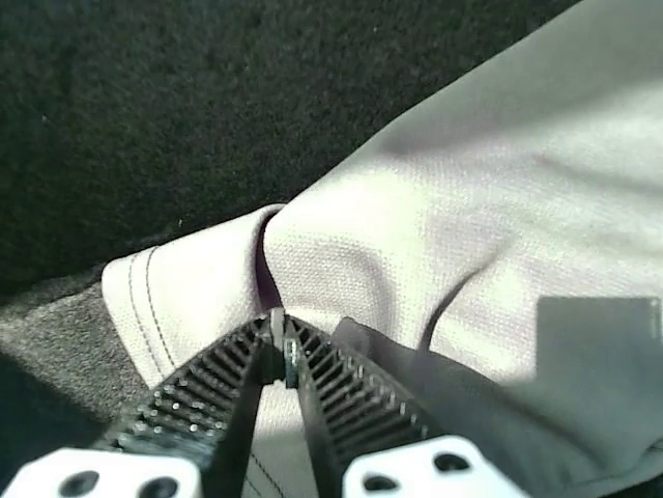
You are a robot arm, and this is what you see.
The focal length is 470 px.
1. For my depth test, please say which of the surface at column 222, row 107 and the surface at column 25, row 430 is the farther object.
surface at column 25, row 430
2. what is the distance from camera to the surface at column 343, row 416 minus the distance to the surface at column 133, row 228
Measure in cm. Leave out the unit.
-7.6
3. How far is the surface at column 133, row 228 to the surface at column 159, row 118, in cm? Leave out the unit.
3.9
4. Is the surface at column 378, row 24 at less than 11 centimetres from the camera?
No
